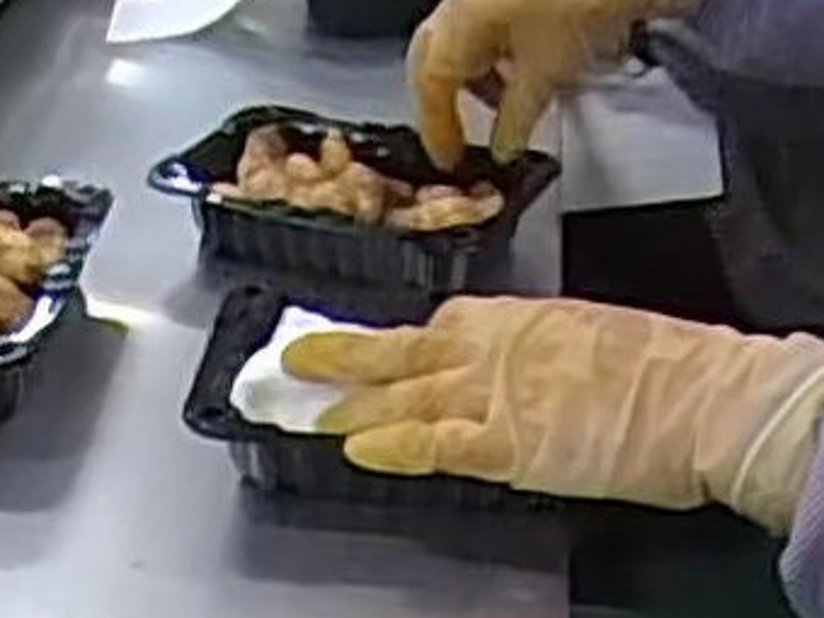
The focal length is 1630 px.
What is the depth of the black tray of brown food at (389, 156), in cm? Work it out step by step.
Opposite edges: (148, 172), (516, 230)
Real size ≈ 19.4 cm
Size in the image = √((516 − 148)² + (230 − 172)²) = 373 px
Depth = focal length × real size / size in the image = 1630 × 19.4 / 373 = 84.8 cm
